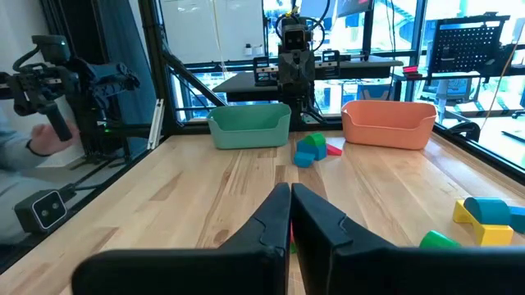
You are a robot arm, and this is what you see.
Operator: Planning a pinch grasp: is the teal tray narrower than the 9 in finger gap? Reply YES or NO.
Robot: YES
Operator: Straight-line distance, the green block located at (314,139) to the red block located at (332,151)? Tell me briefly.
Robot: Estimated: 2.5 in.
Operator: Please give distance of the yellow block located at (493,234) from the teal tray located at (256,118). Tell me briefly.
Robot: ~21.6 in
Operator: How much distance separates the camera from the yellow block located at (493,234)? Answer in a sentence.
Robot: The camera is 11.8 in from the yellow block located at (493,234).
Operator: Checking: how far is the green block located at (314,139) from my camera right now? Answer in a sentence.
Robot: I'd estimate 21.7 in.
